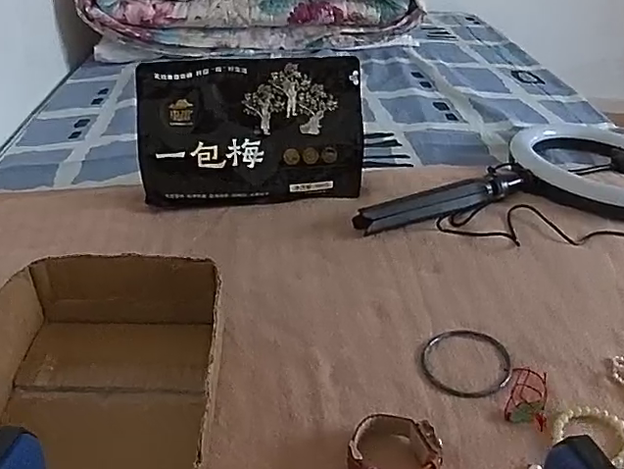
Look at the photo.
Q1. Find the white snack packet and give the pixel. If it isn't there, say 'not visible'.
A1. not visible

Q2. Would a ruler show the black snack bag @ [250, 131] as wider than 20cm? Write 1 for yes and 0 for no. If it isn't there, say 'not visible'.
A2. 0

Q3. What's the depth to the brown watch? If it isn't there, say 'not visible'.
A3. ~37.4cm

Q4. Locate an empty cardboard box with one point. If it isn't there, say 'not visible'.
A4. [81, 421]

